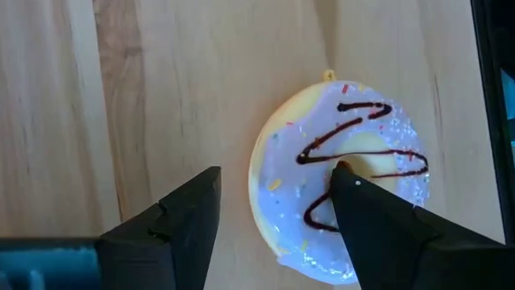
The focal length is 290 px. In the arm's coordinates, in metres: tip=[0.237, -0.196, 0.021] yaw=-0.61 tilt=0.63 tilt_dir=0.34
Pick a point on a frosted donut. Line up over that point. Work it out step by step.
Frosted donut: pixel (311, 179)
Spot straight below the gripper: (282, 183)
Gap right in the picture ≈ 0.006 m
Gap up in the picture ≈ 0.002 m
Picture right, in the arm's axes = (cos(yaw), sin(yaw)) = (cos(-0.61), sin(-0.61)) = (0.820, -0.573)
Picture up, in the arm's axes = (-sin(yaw), cos(yaw)) = (0.573, 0.820)
Move = gap right * picture right + gap up * picture up = 0.006 * (0.820, -0.573) + 0.002 * (0.573, 0.820) = (0.006, -0.002) m
Target = tip + move = (0.237, -0.196) + (0.006, -0.002) = (0.243, -0.198) m
Length of the move = sqrt(0.006^2 + (-0.002)^2) = 0.006 m
Lined up already (within 0.02 m)? 0.006 < 0.02, so yes
